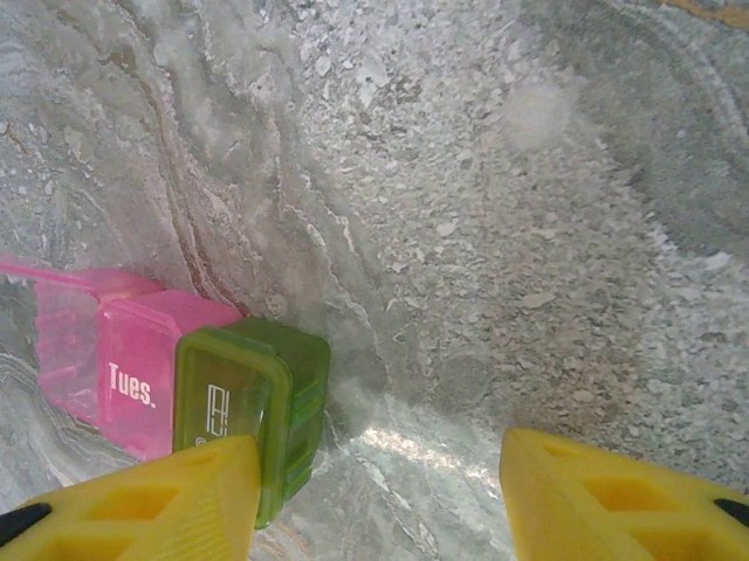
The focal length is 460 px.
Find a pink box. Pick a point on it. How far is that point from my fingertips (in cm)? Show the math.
Where the fingertips would meet: at (381, 453), depth ≈ 9.3 cm
Pink box: at (142, 327), depth ≈ 11.0 cm
Forward = object depth − fingertip depth = 11.0 − 9.3 = 1.7 cm
Right of the fingertips ≈ -5.8 cm
Down from the fingertips ≈ -2.4 cm
Total distance = √(forward² + right² + down²) = √(1.7² + (-5.8)² + (-2.4)²) = 6.5 cm
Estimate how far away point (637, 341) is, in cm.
8.2
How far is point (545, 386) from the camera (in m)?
0.09
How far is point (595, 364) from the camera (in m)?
0.09
